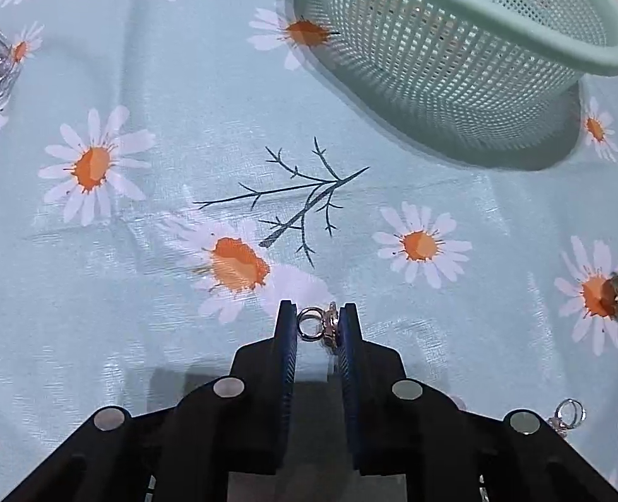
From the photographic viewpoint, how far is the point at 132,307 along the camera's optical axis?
12.6cm

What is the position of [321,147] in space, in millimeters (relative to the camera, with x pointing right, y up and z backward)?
(5, 44, -162)

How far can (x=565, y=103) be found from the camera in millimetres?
206

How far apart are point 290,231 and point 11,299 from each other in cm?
11.6

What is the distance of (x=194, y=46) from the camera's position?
0.556 feet

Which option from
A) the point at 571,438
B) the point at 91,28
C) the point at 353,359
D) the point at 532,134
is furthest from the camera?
the point at 532,134

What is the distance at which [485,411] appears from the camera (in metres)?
0.131

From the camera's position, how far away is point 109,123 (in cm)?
14.9

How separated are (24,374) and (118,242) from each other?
0.209ft

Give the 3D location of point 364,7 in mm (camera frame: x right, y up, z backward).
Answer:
(23, 101, -138)

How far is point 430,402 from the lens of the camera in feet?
0.250

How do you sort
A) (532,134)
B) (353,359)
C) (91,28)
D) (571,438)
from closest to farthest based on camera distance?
(353,359) < (571,438) < (91,28) < (532,134)

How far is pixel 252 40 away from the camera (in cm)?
17.8

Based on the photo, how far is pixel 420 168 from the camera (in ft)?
0.551

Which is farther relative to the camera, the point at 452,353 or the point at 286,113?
the point at 286,113

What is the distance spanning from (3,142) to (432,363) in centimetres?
21.7

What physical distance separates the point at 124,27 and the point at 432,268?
0.640 feet

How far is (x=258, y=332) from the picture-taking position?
0.131 meters

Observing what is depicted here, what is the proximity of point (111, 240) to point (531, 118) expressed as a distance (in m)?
0.227

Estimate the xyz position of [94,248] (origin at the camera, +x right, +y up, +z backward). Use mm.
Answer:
(-81, -1, -132)

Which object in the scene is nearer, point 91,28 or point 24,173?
point 24,173

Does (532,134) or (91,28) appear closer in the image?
(91,28)

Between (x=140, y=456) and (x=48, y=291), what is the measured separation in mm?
88
